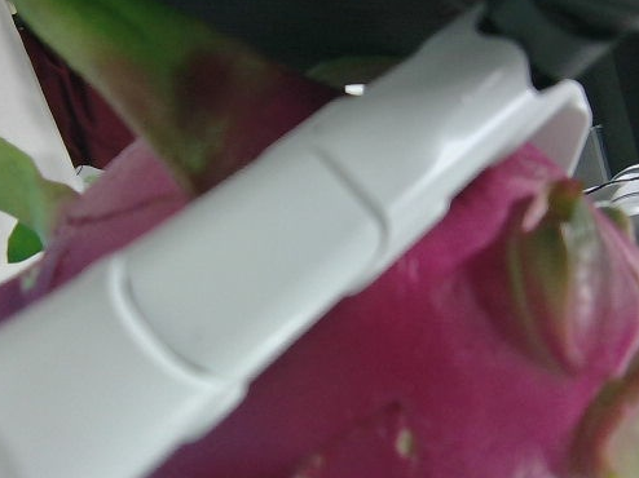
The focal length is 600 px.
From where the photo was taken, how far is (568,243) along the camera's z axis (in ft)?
0.27

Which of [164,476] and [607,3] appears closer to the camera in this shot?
[607,3]

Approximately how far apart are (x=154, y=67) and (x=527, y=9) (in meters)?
0.05

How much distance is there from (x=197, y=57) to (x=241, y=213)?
0.108 feet

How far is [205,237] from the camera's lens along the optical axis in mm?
61

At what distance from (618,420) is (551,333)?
20mm

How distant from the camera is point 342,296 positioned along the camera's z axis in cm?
8.2

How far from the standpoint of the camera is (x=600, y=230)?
86 millimetres

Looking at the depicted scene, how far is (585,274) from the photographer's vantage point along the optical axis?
0.270 feet

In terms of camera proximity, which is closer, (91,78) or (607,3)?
(607,3)

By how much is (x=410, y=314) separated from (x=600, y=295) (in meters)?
0.03

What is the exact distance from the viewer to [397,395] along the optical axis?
8.0 cm

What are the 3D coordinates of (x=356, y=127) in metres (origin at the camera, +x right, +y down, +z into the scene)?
(0.004, -0.013, 0.067)

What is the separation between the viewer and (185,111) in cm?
8.4

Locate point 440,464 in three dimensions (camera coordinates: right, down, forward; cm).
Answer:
(1.6, 3.0, 7.9)

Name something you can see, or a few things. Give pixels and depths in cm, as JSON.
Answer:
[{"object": "pink dragon fruit", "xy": [423, 359], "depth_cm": 8.0}]

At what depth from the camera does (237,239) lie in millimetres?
61
